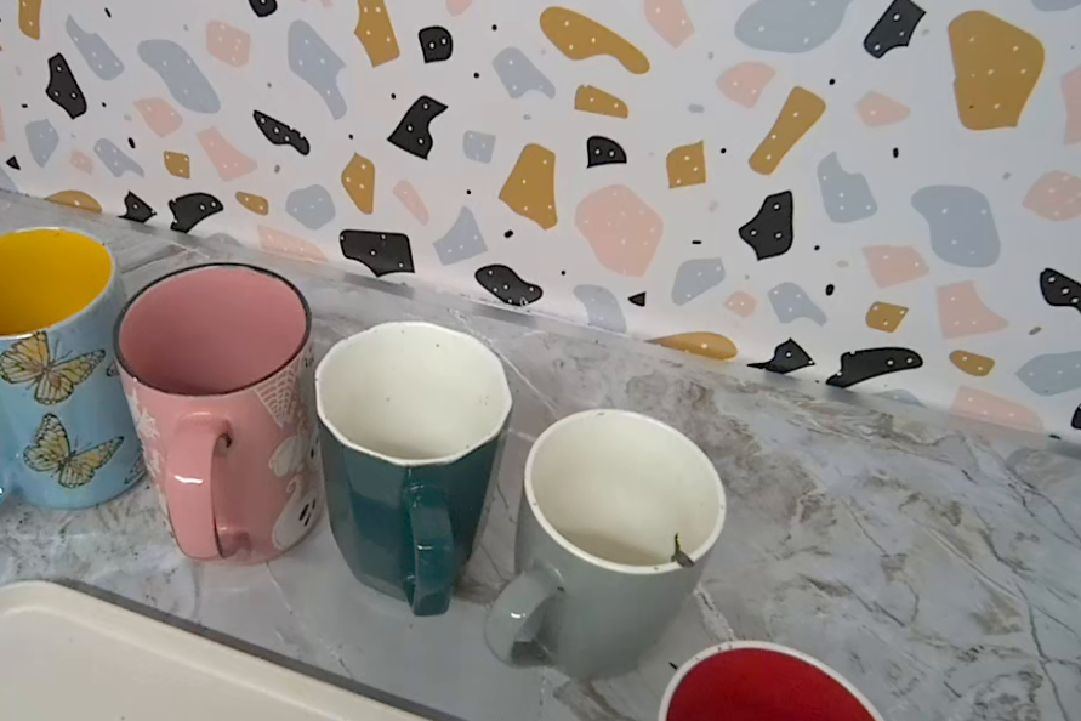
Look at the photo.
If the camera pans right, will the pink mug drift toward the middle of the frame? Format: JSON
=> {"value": "no"}
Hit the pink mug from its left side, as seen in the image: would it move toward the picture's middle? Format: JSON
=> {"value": "yes"}
